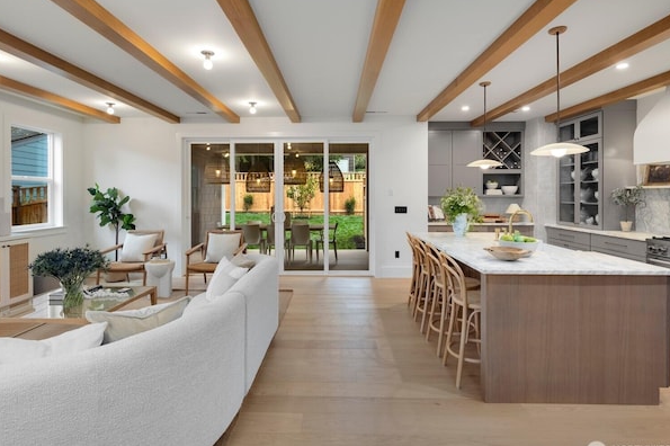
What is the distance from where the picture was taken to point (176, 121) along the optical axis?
21.8 feet

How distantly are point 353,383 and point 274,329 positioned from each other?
90 cm

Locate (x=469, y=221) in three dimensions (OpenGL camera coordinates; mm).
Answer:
(1509, 18, -4789)

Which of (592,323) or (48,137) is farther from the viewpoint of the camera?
(48,137)

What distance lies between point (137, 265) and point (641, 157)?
19.5ft

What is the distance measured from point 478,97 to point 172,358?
197 inches

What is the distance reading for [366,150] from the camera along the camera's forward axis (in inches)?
272

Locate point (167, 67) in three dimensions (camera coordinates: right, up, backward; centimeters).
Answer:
(-158, 147, -400)

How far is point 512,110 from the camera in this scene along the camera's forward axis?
5.84 m

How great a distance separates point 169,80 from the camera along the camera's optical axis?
14.0ft

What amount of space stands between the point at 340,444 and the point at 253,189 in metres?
5.29

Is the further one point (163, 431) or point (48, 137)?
point (48, 137)

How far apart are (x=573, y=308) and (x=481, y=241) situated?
1.69 m

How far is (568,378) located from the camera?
2.54 meters

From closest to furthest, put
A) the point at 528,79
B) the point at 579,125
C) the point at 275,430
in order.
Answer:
1. the point at 275,430
2. the point at 528,79
3. the point at 579,125

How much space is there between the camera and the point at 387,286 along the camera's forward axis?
6.05 m

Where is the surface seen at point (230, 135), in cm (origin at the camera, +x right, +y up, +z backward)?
(-169, 141, -683)

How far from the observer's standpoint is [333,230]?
701 centimetres

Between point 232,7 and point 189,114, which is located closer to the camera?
point 232,7

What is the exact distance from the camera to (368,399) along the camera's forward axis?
8.44 feet

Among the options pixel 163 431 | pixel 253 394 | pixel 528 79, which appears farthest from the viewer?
pixel 528 79

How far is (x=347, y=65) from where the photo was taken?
418cm

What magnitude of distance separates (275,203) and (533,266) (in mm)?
4868
